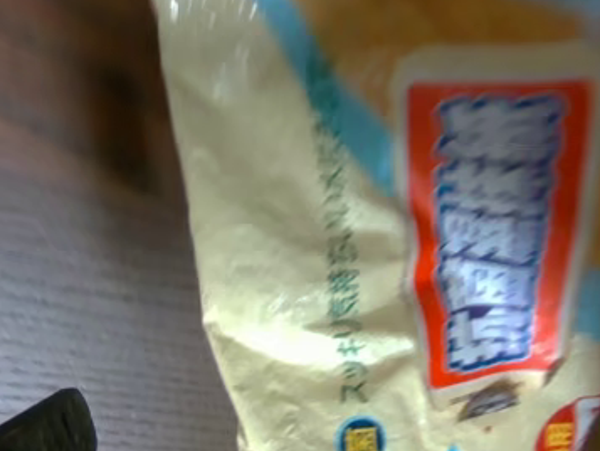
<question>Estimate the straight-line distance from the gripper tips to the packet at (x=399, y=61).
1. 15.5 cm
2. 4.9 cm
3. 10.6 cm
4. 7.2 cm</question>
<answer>4. 7.2 cm</answer>
